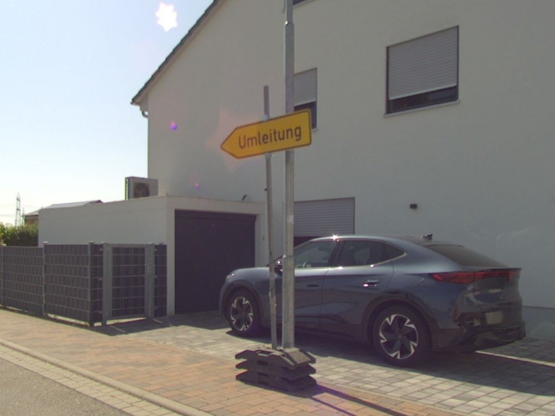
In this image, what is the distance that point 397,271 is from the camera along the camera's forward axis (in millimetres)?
6858

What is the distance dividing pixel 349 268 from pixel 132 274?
4.71 m

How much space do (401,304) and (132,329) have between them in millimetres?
4708

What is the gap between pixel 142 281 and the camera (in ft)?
34.0

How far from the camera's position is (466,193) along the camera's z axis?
397 inches

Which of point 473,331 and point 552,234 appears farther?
point 552,234

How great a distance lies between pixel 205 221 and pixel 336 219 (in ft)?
9.22

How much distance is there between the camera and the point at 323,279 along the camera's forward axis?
7.50 metres

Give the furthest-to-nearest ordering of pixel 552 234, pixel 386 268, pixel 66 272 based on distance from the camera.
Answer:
1. pixel 66 272
2. pixel 552 234
3. pixel 386 268

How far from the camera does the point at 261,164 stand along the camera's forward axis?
13.4 meters

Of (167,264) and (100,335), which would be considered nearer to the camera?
(100,335)

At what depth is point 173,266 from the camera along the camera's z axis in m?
10.9

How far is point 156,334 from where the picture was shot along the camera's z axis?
8796 millimetres

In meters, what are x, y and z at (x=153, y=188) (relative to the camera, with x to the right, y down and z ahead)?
(-3.49, -0.53, 15.24)

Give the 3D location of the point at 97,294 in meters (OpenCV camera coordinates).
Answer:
(-3.26, 1.51, 9.61)

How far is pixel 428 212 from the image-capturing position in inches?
414

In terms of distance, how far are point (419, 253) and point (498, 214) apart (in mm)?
3545

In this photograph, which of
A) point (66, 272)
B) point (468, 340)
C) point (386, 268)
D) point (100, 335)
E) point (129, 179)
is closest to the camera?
point (468, 340)

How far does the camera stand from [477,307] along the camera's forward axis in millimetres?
6402

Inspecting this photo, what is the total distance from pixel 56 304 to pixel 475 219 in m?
8.00

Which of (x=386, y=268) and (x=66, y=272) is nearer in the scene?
(x=386, y=268)

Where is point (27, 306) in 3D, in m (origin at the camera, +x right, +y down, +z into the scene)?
(-5.55, 2.12, 11.63)

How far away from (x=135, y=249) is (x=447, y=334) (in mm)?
7086
